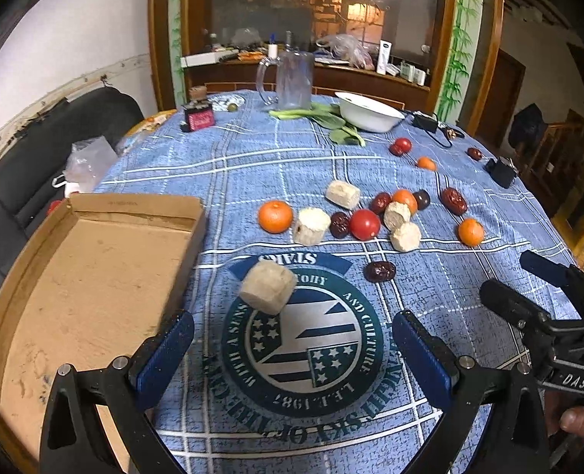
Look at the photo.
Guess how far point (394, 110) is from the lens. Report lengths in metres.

about 0.434 m

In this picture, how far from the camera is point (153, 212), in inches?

about 8.4 in

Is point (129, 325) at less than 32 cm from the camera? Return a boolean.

true

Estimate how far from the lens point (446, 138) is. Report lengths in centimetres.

about 49.5 cm

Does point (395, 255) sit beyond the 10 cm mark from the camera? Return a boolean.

true

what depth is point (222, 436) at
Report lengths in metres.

about 0.102 m

